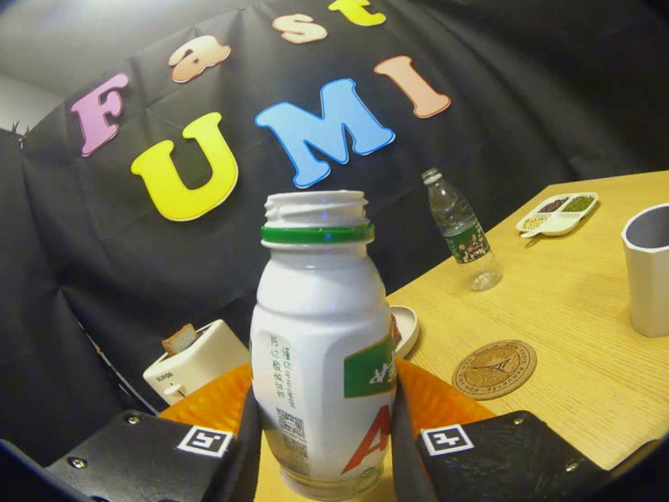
1. depth from camera for pixel (242, 246)
In centimetres, please. A rough figure will do.
Depth: 79 centimeters.
2. What's the length of the vector from the uncapped white plastic juice bottle at pixel (322, 330) to pixel (101, 298) in centimetres? A rough figure will do.
That's roughly 97 centimeters.
3. Please give distance of pixel (163, 385) from the coaster at pixel (494, 369). In centimetres, please. A rough figure will do.
Around 45 centimeters.
4. For my depth test, please say which of the uncapped white plastic juice bottle at pixel (322, 330) and the coaster at pixel (494, 369) is the farther object.
That would be the coaster.
5. Work out how much farther pixel (101, 298) lies from the camera than pixel (291, 417) does. In centimetres, please. A rough figure will do.
62 centimeters behind.
6. Please compute the straight-line distance between pixel (291, 417) and pixel (495, 223). In centimetres, please. A rough figure will do.
About 102 centimeters, straight-line.
